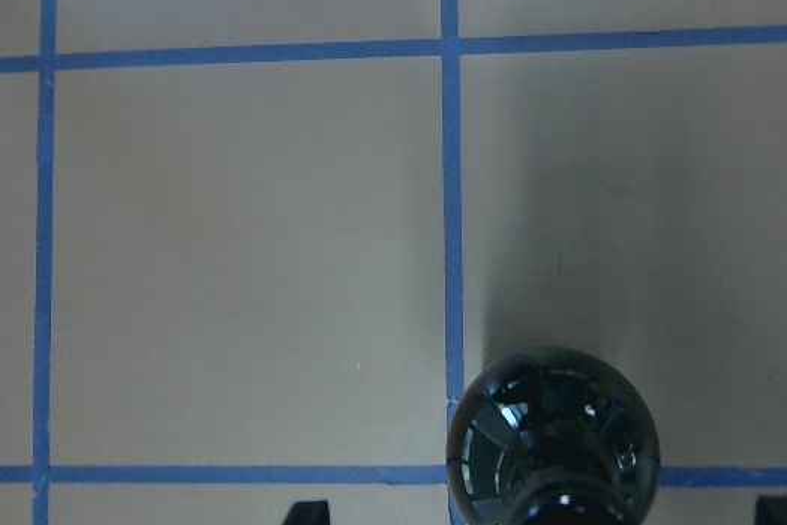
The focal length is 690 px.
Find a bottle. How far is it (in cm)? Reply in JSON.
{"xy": [550, 444], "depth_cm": 18.2}
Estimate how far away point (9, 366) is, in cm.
39.7
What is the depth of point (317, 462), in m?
0.386
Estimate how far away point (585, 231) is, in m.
0.385
